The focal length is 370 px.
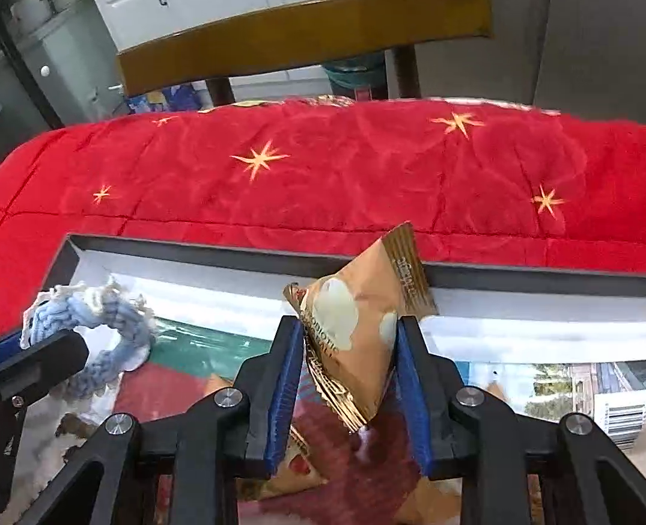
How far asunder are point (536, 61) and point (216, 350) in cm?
107.4

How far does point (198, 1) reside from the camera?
4.083ft

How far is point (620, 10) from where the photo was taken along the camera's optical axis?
1.785 feet

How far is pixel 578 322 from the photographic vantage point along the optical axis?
5.07 inches

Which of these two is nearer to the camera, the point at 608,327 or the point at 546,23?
the point at 608,327

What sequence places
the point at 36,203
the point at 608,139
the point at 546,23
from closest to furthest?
the point at 608,139
the point at 36,203
the point at 546,23

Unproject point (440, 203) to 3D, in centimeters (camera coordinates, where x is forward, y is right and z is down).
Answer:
(18.5, 6.1, -3.0)

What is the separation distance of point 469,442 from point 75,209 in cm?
30.1

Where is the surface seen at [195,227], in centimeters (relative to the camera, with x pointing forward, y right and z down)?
(21.4, -7.7, -2.0)

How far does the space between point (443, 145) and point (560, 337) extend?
0.128m

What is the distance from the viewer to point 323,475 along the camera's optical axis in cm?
12.4

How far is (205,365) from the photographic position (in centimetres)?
15.5

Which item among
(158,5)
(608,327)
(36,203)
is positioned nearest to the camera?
(608,327)

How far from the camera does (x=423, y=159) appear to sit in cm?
20.1

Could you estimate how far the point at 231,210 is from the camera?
214 millimetres

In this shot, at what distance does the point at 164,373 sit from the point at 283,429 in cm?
10.1

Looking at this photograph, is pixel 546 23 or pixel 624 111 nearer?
pixel 546 23

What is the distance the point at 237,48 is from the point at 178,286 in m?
0.365

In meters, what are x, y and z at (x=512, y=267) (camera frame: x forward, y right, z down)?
(0.118, 0.066, 0.003)

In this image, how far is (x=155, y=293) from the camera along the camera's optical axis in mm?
177

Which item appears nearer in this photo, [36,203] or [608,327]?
[608,327]

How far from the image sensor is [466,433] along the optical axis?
0.070m

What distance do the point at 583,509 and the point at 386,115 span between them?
236mm
